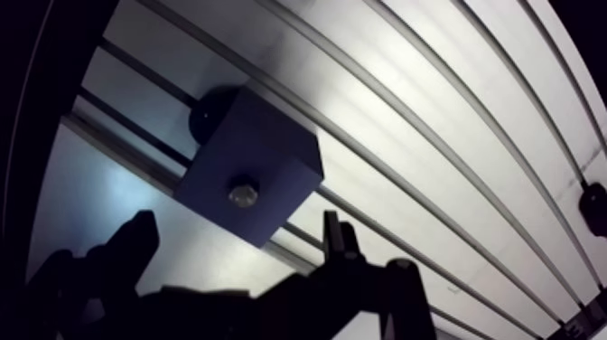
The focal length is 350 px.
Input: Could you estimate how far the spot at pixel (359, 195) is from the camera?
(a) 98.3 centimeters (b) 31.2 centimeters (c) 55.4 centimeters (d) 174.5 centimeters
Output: (b) 31.2 centimeters
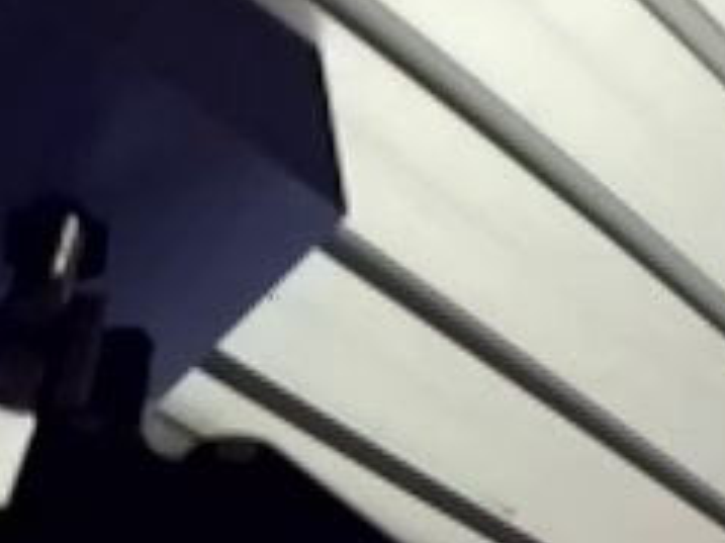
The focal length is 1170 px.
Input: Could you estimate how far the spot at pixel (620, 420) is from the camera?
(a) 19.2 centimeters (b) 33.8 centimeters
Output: (b) 33.8 centimeters
